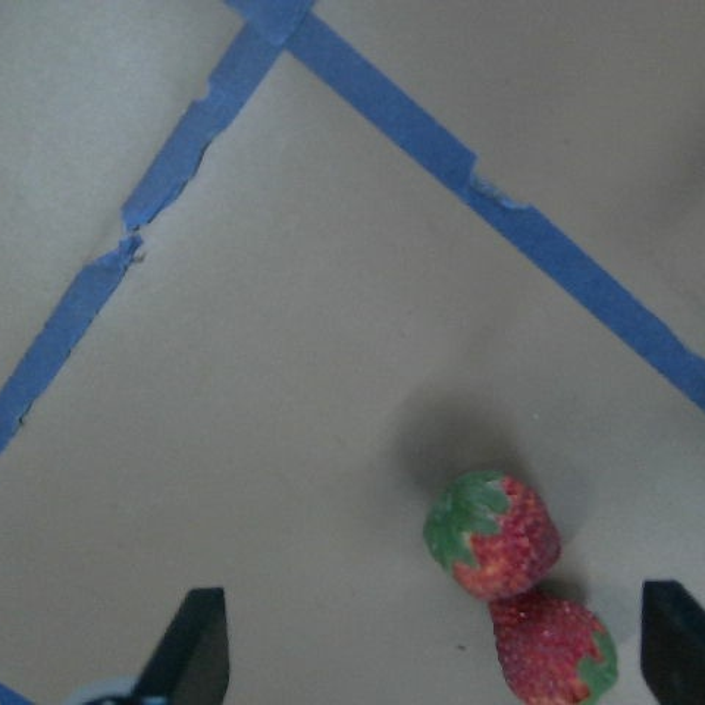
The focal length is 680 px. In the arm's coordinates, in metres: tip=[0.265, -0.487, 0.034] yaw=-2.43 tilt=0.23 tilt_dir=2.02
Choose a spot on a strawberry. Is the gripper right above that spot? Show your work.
Strawberry: at (491, 535)
Going straight down, the gripper lands at: (429, 558)
Offset right in the image ≈ 0.015 m
Offset up in the image ≈ 0.011 m
Image right, in the arm's axes = (cos(yaw), sin(yaw)) = (cos(-2.43), sin(-2.43)) = (-0.757, -0.653)
Image up, in the arm's axes = (-sin(yaw), cos(yaw)) = (0.653, -0.757)
Move = offset right × image right + offset up × image up = 0.015 × (-0.757, -0.653) + 0.011 × (0.653, -0.757) = (-0.004, -0.018) m
Goal = tip + move = (0.265, -0.487) + (-0.004, -0.018) = (0.261, -0.505) m
Length of the move = √((-0.004)² + (-0.018)²) = 0.018 m
Lined up (within 0.02 m)? 0.018 < 0.02, so yes
